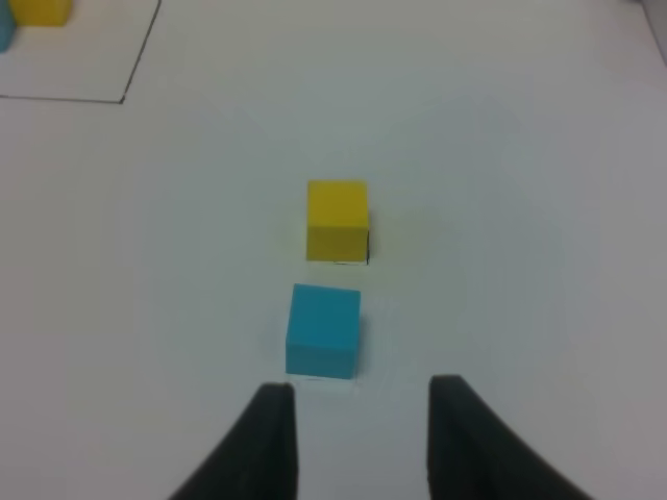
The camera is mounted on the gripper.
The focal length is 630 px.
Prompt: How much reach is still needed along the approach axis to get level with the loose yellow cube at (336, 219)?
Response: roughly 29.0 centimeters

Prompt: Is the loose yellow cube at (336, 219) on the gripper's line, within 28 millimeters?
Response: nope

